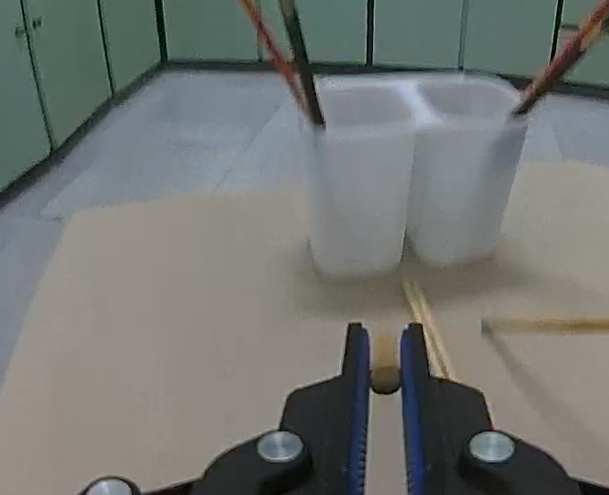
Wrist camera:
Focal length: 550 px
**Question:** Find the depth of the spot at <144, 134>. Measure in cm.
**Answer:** 182.8 cm

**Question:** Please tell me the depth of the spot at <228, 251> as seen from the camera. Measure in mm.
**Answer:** 428 mm

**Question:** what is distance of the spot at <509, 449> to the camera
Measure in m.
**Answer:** 0.076 m

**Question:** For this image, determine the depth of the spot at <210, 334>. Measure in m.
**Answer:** 0.359 m

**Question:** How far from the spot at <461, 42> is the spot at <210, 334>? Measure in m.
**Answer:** 1.946 m

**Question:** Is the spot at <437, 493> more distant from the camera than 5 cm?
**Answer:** yes

